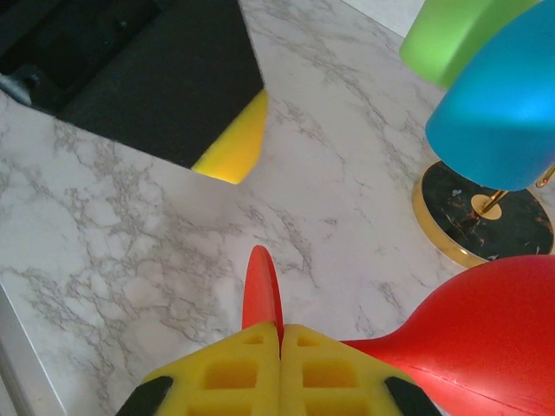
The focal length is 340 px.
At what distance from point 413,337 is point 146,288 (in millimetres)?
234

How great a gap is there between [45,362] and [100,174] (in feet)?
0.604

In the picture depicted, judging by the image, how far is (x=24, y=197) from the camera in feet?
1.071

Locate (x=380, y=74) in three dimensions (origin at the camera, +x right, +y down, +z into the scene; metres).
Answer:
(0.167, -0.221, 0.551)

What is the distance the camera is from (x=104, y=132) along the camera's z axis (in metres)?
0.088

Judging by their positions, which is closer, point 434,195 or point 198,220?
point 198,220

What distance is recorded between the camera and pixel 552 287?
0.374 ft

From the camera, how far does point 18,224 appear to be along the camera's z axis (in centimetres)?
31.0

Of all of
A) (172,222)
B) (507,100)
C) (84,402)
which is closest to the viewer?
(507,100)

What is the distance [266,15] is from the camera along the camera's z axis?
615 mm

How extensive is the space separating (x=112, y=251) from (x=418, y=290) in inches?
11.42

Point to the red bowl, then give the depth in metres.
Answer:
[486,338], 0.115 metres

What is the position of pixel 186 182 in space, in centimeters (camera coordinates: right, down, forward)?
(-9.8, -3.0, 36.6)

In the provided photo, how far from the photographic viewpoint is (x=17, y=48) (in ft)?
0.261

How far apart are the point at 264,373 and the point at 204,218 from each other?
0.941 ft

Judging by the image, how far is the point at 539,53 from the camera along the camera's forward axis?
0.575ft

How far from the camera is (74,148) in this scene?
0.370m

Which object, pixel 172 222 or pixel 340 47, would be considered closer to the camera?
pixel 172 222
